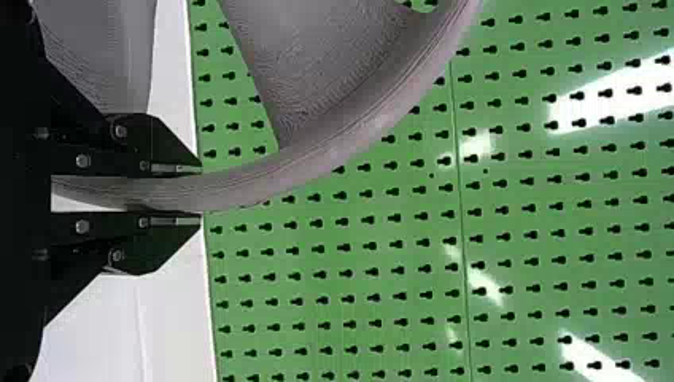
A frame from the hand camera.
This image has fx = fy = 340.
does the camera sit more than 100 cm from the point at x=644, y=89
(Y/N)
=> N.
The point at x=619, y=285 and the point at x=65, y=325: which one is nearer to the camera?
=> The point at x=65, y=325.
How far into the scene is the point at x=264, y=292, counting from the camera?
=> 67.1 cm.
